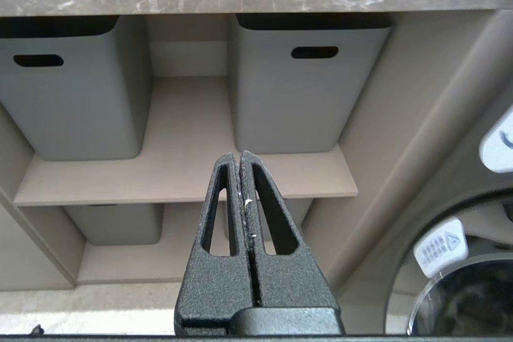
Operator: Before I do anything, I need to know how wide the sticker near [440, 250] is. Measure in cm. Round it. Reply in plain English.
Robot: The sticker near [440, 250] has a width of 5 centimetres.
